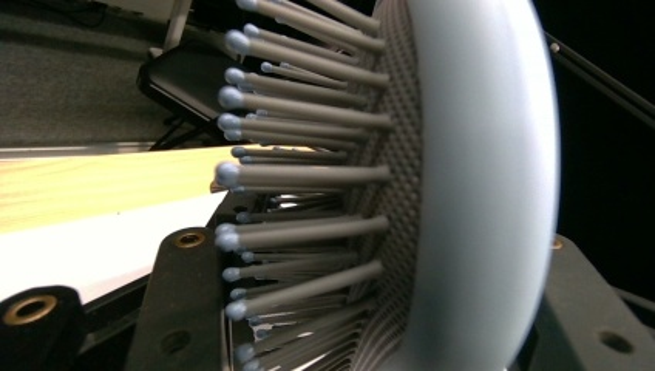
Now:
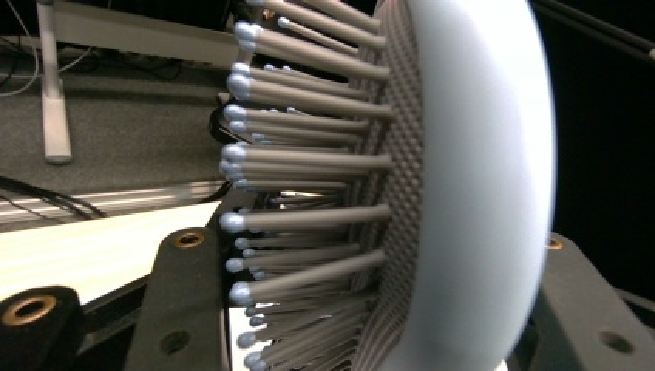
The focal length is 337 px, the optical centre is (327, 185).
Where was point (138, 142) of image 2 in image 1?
[52, 95]
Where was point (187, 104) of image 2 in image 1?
[113, 57]
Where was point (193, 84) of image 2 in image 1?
[120, 35]
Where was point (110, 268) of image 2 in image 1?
[21, 211]
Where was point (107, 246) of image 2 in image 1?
[16, 189]
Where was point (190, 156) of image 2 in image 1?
[117, 114]
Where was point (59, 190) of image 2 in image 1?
out of view
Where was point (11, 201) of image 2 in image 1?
out of view
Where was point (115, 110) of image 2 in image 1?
[20, 54]
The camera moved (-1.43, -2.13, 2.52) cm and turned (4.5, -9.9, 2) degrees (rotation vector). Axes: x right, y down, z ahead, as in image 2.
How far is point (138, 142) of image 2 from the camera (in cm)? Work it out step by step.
Match in image 1: (52, 95)
Lens distortion: small
With the camera's turn undone = (52, 95) rotated by (-4.5, 9.9, -2) degrees = (139, 139)
Parallax in y = 139 - 142 = -3 px, too small to triangulate
Depth: about 135.3 cm
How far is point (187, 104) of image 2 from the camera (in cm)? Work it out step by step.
Match in image 1: (113, 57)
Lens distortion: small
With the camera's turn undone = (113, 57) rotated by (-4.5, 9.9, -2) degrees = (188, 102)
Parallax in y = 102 - 104 = -2 px, too small to triangulate
Depth: about 168.5 cm
